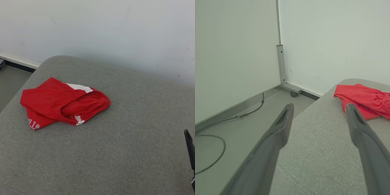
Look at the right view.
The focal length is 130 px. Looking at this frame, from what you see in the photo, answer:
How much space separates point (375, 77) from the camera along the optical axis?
24.66 inches

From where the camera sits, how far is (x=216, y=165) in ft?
1.930

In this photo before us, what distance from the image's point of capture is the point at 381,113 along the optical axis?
0.897ft

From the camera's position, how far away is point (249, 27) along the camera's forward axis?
2.414 feet

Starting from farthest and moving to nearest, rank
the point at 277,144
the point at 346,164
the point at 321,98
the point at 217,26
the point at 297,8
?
the point at 297,8 → the point at 217,26 → the point at 321,98 → the point at 346,164 → the point at 277,144

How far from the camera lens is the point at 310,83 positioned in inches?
37.03

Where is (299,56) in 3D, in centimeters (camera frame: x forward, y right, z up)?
(90.1, 4.9, 27.6)

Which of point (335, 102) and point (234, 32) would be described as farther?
point (234, 32)

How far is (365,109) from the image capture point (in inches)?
11.41

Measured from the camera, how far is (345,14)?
1.982ft

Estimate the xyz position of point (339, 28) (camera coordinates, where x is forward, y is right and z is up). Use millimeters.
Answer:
(651, 241, 362)

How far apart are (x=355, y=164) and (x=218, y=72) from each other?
2.328ft

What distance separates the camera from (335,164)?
22.8 centimetres

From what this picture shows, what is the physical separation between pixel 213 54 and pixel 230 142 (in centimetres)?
41.8

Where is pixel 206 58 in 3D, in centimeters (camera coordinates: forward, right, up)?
(65.1, -37.7, 17.3)

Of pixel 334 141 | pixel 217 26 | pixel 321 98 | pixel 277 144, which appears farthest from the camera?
pixel 217 26

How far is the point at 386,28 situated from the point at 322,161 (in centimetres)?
62.1

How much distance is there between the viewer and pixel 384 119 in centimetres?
28.5

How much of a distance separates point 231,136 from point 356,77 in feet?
2.369

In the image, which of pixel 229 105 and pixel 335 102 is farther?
pixel 229 105

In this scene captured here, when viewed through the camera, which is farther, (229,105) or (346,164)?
(229,105)

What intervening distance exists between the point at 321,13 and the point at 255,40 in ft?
1.285

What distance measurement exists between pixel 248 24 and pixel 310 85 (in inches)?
20.06
